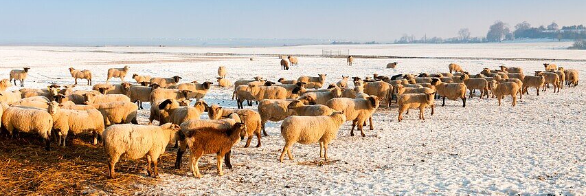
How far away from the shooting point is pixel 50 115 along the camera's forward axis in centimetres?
1079

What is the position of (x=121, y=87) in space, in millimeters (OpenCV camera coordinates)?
(-7103, -427, 19999)

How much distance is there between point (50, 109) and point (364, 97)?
9.40m

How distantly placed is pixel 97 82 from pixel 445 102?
73.5 ft

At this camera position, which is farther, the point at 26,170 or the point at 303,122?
the point at 303,122

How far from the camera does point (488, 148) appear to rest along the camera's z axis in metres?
12.1

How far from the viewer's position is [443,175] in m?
9.68

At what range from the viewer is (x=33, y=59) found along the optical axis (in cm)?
6060

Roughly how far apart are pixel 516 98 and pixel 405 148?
13482 mm

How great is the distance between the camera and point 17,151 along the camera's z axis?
10267 millimetres

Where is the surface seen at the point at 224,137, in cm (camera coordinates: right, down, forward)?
(-136, 80, 961)

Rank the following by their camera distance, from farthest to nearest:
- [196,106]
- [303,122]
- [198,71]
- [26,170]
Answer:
[198,71]
[196,106]
[303,122]
[26,170]

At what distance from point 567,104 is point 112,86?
19438 millimetres

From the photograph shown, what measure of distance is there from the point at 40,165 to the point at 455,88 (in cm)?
1662

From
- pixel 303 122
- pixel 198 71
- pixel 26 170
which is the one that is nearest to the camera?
pixel 26 170

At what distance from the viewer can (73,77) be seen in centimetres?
3403

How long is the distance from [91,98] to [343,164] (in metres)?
8.78

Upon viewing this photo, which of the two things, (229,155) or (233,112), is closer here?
(229,155)

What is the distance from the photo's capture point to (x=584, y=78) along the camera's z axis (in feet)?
115

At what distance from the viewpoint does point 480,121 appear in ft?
54.7

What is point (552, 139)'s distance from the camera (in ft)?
43.3

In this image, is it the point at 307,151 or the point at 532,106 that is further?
the point at 532,106

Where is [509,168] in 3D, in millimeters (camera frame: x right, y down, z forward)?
(4514, 1478, 10108)
